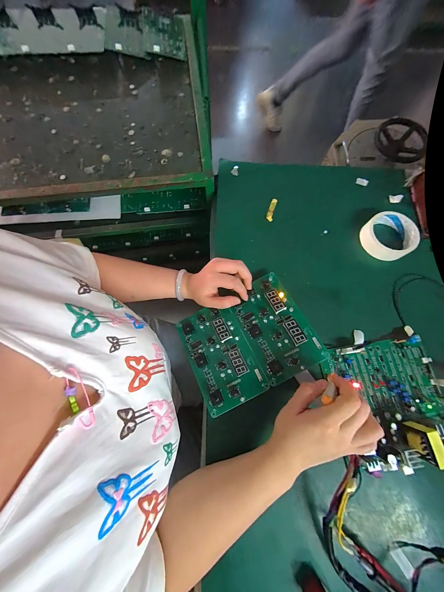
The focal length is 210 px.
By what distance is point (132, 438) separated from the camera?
0.227m

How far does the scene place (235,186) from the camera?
44.9 centimetres

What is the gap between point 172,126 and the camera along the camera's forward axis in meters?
0.480

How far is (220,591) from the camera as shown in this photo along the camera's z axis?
37.4 centimetres

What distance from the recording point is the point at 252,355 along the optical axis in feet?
1.116

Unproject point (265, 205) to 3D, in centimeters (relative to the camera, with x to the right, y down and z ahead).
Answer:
(9.0, -18.9, 43.8)

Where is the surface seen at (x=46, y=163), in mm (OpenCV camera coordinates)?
(-365, -276, 438)

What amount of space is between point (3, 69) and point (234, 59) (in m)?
2.189

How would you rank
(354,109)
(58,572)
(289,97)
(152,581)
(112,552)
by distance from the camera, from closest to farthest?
(58,572) < (112,552) < (152,581) < (354,109) < (289,97)

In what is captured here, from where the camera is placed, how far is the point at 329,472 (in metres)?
0.316

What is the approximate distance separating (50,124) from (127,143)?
0.594 ft

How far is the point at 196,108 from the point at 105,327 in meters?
0.529

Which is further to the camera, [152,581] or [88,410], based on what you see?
[152,581]

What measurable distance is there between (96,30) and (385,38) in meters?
1.164

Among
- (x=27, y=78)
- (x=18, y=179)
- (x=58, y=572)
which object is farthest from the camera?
(x=27, y=78)

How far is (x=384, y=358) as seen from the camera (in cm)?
35.3

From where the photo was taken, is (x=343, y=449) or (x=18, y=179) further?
(x=18, y=179)

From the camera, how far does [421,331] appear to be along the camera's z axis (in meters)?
0.374

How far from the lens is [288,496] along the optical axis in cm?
32.2

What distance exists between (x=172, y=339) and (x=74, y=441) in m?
0.315

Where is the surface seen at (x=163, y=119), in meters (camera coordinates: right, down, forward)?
(-0.132, -0.400, 0.478)

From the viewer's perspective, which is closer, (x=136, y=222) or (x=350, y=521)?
(x=350, y=521)

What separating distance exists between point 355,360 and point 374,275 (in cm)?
17.2
